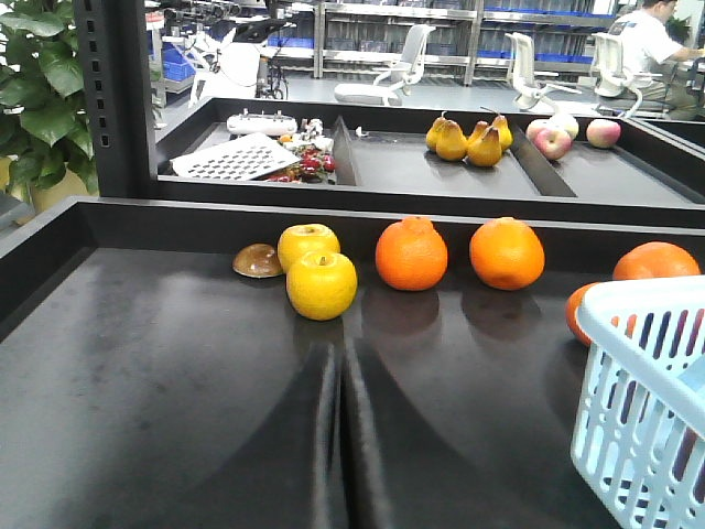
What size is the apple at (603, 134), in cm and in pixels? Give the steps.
Real span ≈ 7.5 cm
Edge pixels: (603, 119), (603, 148)
Span in the image = 148 − 119 = 29 px
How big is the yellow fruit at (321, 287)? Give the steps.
Real span ≈ 8.4 cm
Edge pixels: (321, 250), (321, 320)
Span in the image = 320 − 250 = 70 px
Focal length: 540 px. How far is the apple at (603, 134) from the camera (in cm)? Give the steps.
Distance from the camera = focal length × real span ÷ span in the image = 540 × 7.5 ÷ 29 = 139.7 cm
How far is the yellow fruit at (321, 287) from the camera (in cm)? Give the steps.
Distance from the camera = focal length × real span ÷ span in the image = 540 × 8.4 ÷ 70 = 64.8 cm
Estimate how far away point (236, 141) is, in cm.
119.1
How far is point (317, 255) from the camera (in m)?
0.654
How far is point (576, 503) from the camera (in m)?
0.428
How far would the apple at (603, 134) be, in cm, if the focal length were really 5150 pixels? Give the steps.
Distance from the camera = focal length × real span ÷ span in the image = 5150 × 7.5 ÷ 29 = 1331.9 cm
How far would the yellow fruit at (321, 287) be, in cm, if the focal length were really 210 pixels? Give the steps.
Distance from the camera = focal length × real span ÷ span in the image = 210 × 8.4 ÷ 70 = 25.2 cm
